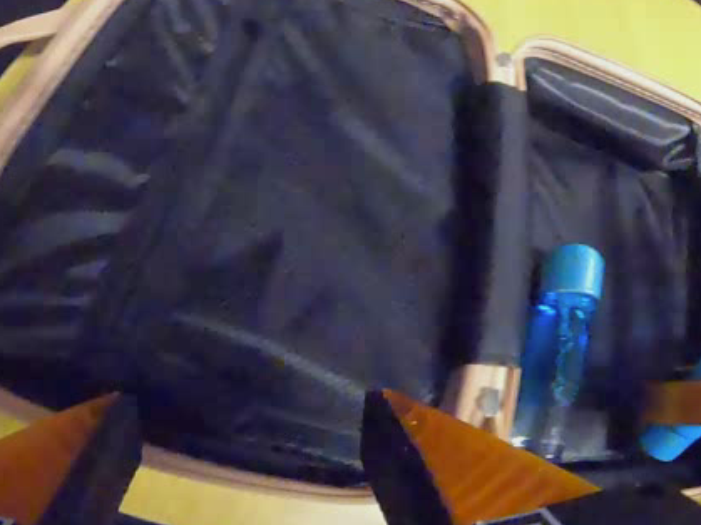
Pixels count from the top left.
Tell me: the surface at column 163, row 231 or the surface at column 134, row 425, which is nearer the camera?

Of the surface at column 163, row 231 and the surface at column 134, row 425, the shallower in depth is the surface at column 134, row 425.

how far away is the surface at column 459, row 280 from the camera in this shot

The depth of the surface at column 459, row 280 is 9.9 inches.

What's the depth of the surface at column 312, row 318 in this frame?

The distance from the camera to the surface at column 312, row 318 is 8.8 inches.

Check: the surface at column 233, row 174 nearer than 20 inches to camera? Answer yes or no.

Yes.

Between the surface at column 661, row 445 and the surface at column 91, row 425, which is at greater depth?

Given the surface at column 661, row 445 and the surface at column 91, row 425, the farther one from the lens is the surface at column 661, row 445.

Distance from the surface at column 233, row 174 to the surface at column 163, row 231?

The straight-line distance between the surface at column 163, row 231 and the surface at column 233, row 174 is 1.8 inches.

